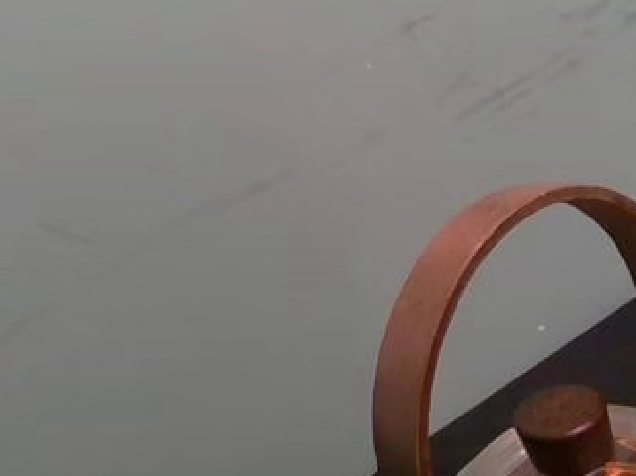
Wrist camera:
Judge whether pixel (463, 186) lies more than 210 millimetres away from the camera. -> Yes
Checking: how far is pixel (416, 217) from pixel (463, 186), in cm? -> About 3.3 centimetres
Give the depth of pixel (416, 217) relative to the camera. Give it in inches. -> About 17.3 inches
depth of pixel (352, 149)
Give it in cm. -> About 41.8 centimetres
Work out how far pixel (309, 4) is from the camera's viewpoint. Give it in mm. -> About 394 millimetres
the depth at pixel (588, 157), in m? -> About 0.466 metres
